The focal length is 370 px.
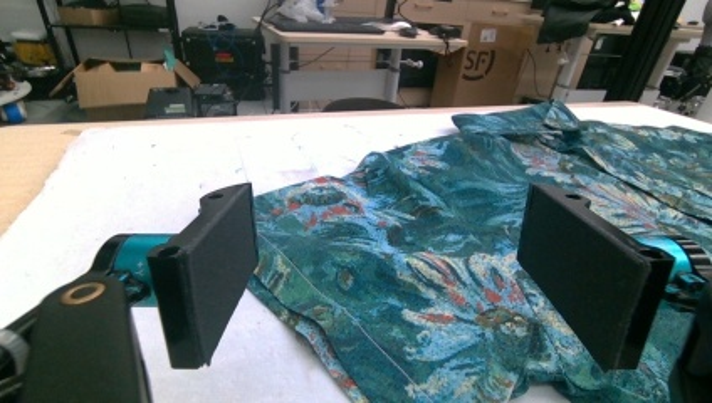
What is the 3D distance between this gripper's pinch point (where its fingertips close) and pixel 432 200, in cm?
14.6

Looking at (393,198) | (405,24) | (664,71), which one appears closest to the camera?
(393,198)

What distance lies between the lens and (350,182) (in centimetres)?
28.2

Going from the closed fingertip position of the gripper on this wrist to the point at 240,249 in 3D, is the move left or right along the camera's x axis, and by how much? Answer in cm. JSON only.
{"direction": "left", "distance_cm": 3.9}

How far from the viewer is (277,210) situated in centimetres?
23.4

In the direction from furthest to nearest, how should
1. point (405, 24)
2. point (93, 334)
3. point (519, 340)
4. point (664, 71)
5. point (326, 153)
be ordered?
1. point (664, 71)
2. point (405, 24)
3. point (326, 153)
4. point (519, 340)
5. point (93, 334)

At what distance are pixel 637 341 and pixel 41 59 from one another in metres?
3.40

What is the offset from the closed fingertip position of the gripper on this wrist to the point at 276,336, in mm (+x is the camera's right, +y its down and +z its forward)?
(-44, 56, 45)

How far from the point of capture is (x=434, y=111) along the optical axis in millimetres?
469

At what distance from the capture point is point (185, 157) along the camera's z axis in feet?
0.98

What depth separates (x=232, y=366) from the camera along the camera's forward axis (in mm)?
143

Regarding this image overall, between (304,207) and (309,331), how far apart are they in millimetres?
100

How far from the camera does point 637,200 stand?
290mm

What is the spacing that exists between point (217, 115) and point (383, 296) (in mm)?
1603

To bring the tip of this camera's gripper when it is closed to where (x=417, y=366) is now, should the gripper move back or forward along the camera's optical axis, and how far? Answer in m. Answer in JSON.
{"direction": "forward", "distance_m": 0.036}

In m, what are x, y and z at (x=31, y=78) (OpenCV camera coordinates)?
(-2.103, -0.800, 2.341)

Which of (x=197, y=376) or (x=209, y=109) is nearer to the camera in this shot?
(x=197, y=376)

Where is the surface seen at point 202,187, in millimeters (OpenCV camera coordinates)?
(-110, -10, 260)

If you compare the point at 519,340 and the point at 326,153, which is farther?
the point at 326,153

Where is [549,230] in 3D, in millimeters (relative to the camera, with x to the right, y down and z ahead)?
(50, 7, 93)

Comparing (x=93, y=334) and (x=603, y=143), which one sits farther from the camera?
(x=603, y=143)

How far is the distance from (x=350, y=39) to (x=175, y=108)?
78.5 cm

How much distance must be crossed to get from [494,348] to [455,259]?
59mm

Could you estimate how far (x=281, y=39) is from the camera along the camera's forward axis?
5.081 feet

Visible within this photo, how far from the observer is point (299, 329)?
15.5 centimetres

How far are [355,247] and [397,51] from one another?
1902 millimetres

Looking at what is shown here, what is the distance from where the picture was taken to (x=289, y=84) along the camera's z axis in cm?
181.9
